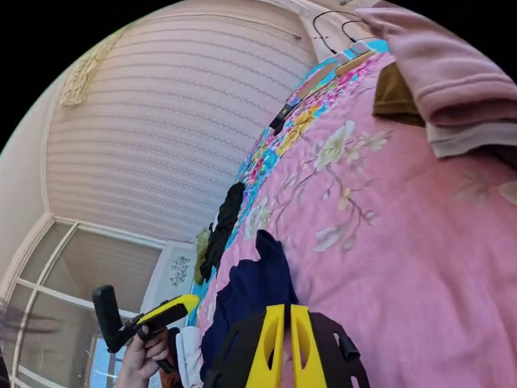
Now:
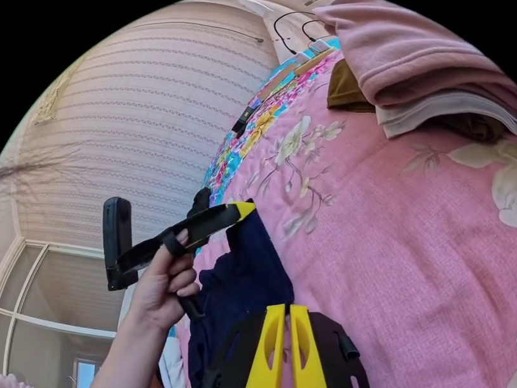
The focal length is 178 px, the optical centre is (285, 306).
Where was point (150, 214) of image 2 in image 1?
[183, 203]
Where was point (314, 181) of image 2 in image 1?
[356, 194]
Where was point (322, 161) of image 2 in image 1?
[365, 172]
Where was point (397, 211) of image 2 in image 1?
[440, 243]
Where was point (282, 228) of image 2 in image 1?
[315, 238]
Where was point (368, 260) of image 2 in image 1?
[405, 290]
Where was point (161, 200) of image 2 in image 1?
[194, 190]
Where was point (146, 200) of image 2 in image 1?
[179, 189]
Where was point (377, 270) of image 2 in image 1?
[412, 303]
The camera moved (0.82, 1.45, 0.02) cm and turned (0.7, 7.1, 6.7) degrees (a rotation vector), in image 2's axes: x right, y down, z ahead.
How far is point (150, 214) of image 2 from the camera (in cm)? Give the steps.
Same point in image 1: (183, 203)
Lens distortion: too large to triangulate
Depth by eye: about 125.3 cm
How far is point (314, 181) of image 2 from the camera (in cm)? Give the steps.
Same point in image 1: (356, 194)
Lens distortion: too large to triangulate
Depth by eye: about 17.1 cm
